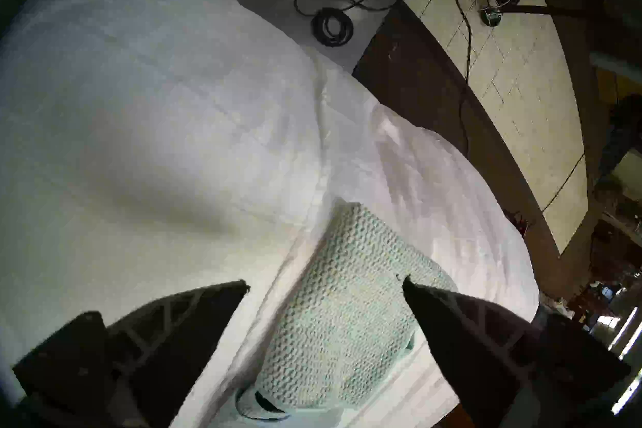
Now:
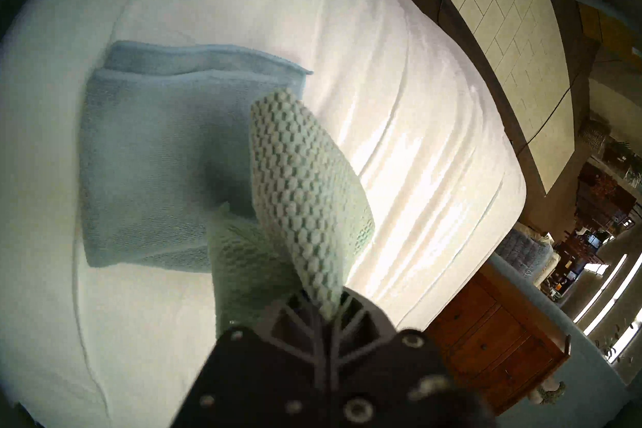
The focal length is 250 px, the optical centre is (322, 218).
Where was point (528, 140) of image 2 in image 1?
[544, 209]
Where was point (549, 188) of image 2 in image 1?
[563, 248]
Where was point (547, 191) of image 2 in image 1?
[561, 251]
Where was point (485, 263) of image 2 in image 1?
hidden
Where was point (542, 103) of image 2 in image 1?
[557, 173]
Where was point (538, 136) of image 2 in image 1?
[554, 201]
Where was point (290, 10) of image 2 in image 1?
[371, 308]
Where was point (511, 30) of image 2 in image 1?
[529, 110]
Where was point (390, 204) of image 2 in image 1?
[423, 375]
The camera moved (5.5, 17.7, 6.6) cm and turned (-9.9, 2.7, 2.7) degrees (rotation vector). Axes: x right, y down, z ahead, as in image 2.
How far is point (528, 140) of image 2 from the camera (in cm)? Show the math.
Same point in image 1: (544, 209)
Lens distortion: too large to triangulate
Depth by eye ≈ 207.8 cm
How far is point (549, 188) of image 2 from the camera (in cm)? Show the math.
Same point in image 1: (563, 248)
Lens distortion: too large to triangulate
Depth by eye ≈ 313.4 cm
